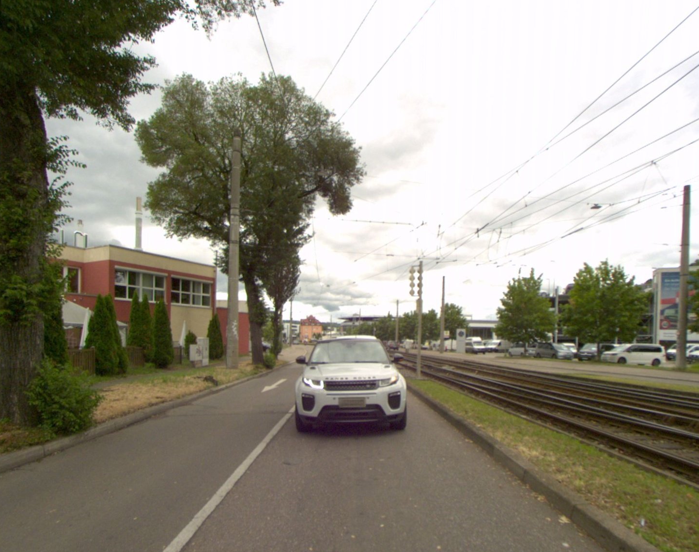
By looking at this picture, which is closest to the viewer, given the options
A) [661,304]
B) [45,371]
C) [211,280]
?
[45,371]

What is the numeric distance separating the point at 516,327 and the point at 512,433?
145 ft

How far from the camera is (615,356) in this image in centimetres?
3745

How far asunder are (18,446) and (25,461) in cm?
36

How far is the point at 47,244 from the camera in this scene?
23.0ft

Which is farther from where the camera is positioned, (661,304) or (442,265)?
(661,304)

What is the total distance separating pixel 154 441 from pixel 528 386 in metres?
14.3

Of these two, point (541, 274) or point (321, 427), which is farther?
point (541, 274)

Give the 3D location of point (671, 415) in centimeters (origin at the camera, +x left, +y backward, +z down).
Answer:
(-818, -1083, 354)

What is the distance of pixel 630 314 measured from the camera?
109 ft

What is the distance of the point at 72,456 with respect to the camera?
637 centimetres

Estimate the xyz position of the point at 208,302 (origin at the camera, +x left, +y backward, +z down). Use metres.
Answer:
(10.83, -33.80, 2.12)

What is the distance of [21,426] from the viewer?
613 centimetres

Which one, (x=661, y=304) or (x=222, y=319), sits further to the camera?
(x=661, y=304)

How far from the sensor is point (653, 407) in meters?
11.4

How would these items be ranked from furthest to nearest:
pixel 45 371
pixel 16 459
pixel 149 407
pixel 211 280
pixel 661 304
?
pixel 661 304, pixel 211 280, pixel 149 407, pixel 45 371, pixel 16 459

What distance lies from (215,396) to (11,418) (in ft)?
25.0

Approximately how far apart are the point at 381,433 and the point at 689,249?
2904 centimetres

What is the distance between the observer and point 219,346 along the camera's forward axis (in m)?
28.9

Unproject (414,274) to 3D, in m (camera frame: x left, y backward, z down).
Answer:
(-2.52, -17.28, 0.01)

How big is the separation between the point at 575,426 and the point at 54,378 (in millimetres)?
10249

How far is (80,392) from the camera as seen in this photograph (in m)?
6.87

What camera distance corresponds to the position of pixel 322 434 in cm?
755
